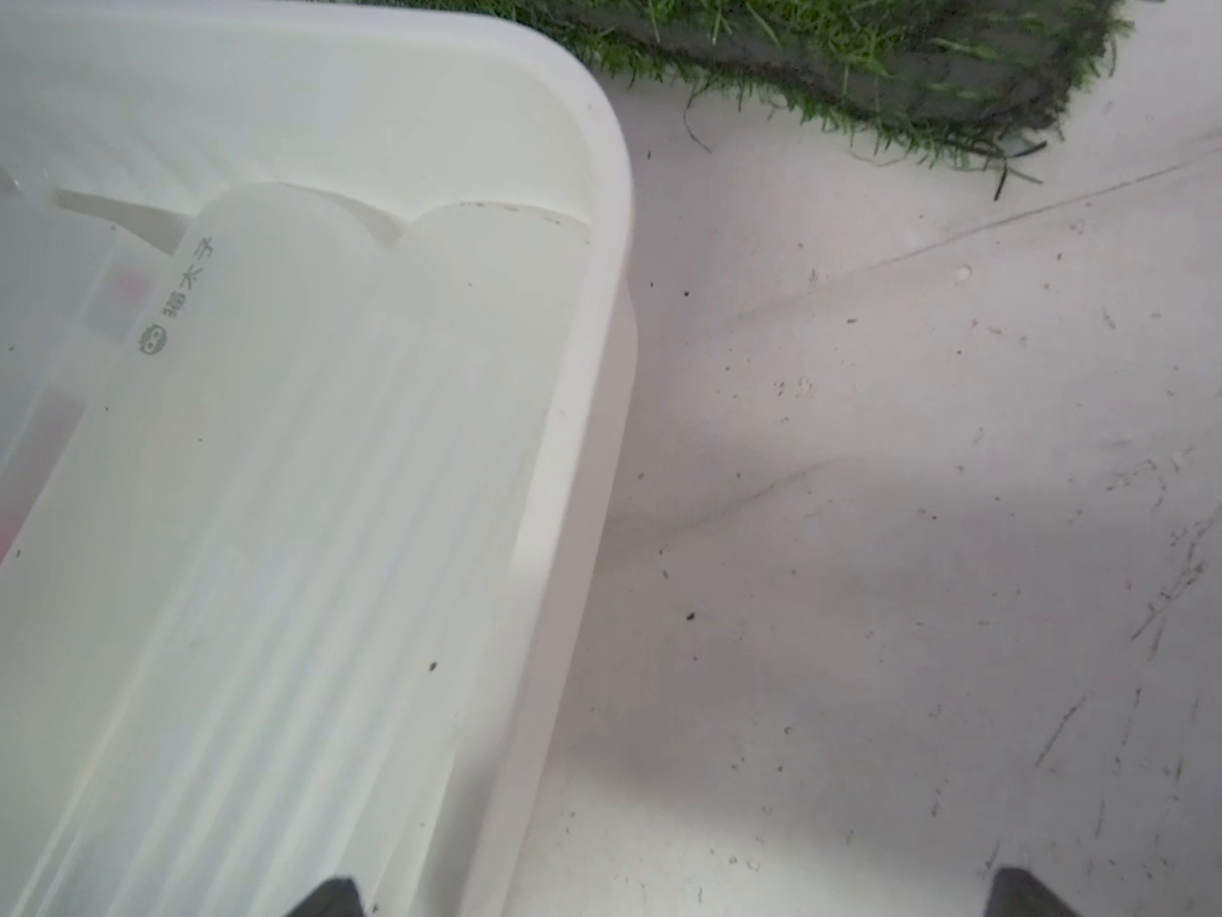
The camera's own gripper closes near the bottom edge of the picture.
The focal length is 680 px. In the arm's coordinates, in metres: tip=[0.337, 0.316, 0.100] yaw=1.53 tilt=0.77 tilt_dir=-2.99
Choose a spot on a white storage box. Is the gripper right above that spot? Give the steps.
White storage box: pixel (174, 336)
Where the gripper would land: (727, 836)
Error right in the image ≈ -0.158 m
Error up in the image ≈ 0.128 m
Image right, in the arm's axes = (cos(yaw), sin(yaw)) = (cos(1.53), sin(1.53)) = (0.041, 0.999)
Image up, in the arm's axes = (-sin(yaw), cos(yaw)) = (-0.999, 0.041)
Move = error right × image right + error up × image up = -0.158 × (0.041, 0.999) + 0.128 × (-0.999, 0.041) = (-0.134, -0.153) m
Goal = tip + move = (0.337, 0.316) + (-0.134, -0.153) = (0.203, 0.163) m
Length of the move = √((-0.134)² + (-0.153)²) = 0.203 m
Lined up (within 0.02 m)? 0.203 ≥ 0.02, so no
